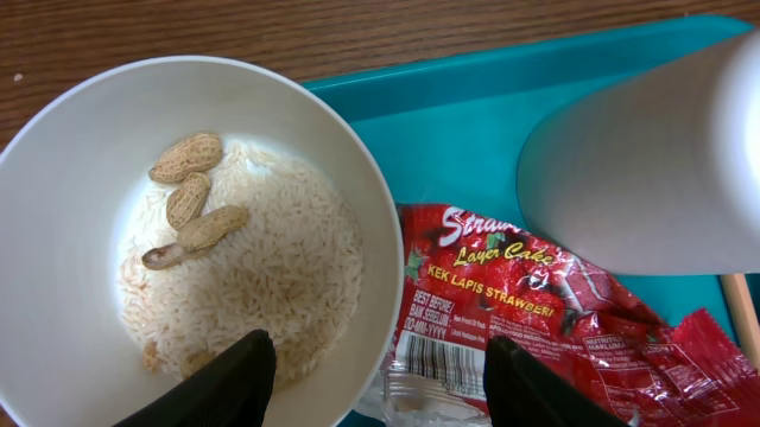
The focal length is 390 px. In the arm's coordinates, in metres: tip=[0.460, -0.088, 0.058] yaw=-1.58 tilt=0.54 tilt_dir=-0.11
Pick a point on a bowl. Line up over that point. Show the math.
Bowl: at (77, 159)
Going straight down, the gripper lands at: (374, 335)
Gap right in the picture: about -0.093 m
Gap up in the picture: about 0.052 m
Picture right, in the arm's axes = (cos(yaw), sin(yaw)) = (cos(-1.58), sin(-1.58)) = (-0.009, -1.000)
Picture up, in the arm's axes = (-sin(yaw), cos(yaw)) = (1.000, -0.009)
Move = gap right * picture right + gap up * picture up = -0.093 * (-0.009, -1.000) + 0.052 * (1.000, -0.009) = (0.053, 0.093) m
Goal = tip + move = (0.460, -0.088) + (0.053, 0.093) = (0.513, 0.005) m
Length of the move = sqrt(0.053^2 + 0.093^2) = 0.107 m
Lined up already (within 0.02 m)? 0.107 >= 0.02, so no
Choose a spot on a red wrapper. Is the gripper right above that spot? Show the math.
Red wrapper: at (494, 282)
Going straight down, the gripper lands at: (374, 335)
Gap right in the picture: about 0.045 m
Gap up in the picture: about 0.012 m
Picture right, in the arm's axes = (cos(yaw), sin(yaw)) = (cos(-1.58), sin(-1.58)) = (-0.009, -1.000)
Picture up, in the arm's axes = (-sin(yaw), cos(yaw)) = (1.000, -0.009)
Move = gap right * picture right + gap up * picture up = 0.045 * (-0.009, -1.000) + 0.012 * (1.000, -0.009) = (0.012, -0.045) m
Goal = tip + move = (0.460, -0.088) + (0.012, -0.045) = (0.472, -0.133) m
Length of the move = sqrt(0.012^2 + (-0.045)^2) = 0.047 m
Lined up (within 0.02 m)? 0.047 >= 0.02, so no
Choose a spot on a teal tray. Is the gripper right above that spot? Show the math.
Teal tray: at (444, 113)
Going straight down, the gripper lands at: (374, 335)
Gap right in the picture: about 0.030 m
Gap up in the picture: about 0.082 m
Picture right, in the arm's axes = (cos(yaw), sin(yaw)) = (cos(-1.58), sin(-1.58)) = (-0.009, -1.000)
Picture up, in the arm's axes = (-sin(yaw), cos(yaw)) = (1.000, -0.009)
Move = gap right * picture right + gap up * picture up = 0.030 * (-0.009, -1.000) + 0.082 * (1.000, -0.009) = (0.082, -0.031) m
Goal = tip + move = (0.460, -0.088) + (0.082, -0.031) = (0.542, -0.119) m
Length of the move = sqrt(0.082^2 + (-0.031)^2) = 0.088 m
Lined up (within 0.02 m)? 0.088 >= 0.02, so no
